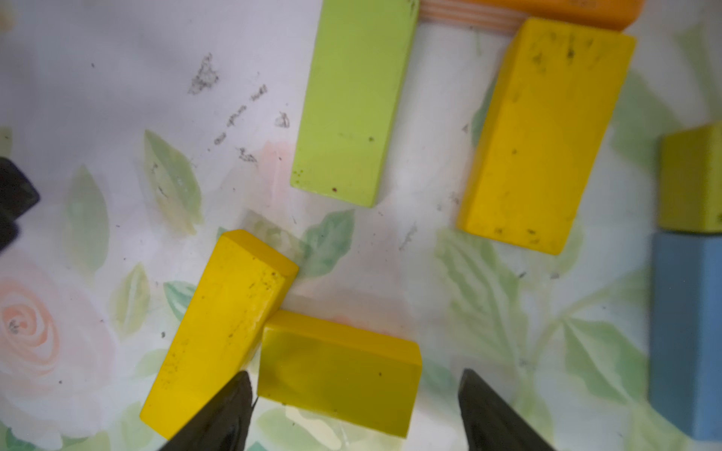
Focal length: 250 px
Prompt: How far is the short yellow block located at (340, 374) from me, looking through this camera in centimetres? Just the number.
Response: 9.5

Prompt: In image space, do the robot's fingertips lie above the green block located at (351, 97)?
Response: no

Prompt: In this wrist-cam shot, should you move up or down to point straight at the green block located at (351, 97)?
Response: up

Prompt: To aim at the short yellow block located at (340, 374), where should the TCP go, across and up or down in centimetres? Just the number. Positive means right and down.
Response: [-0.6, -0.1]

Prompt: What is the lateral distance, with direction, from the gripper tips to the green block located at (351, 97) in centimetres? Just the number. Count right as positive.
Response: -0.2

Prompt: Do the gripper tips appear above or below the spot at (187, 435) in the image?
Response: above

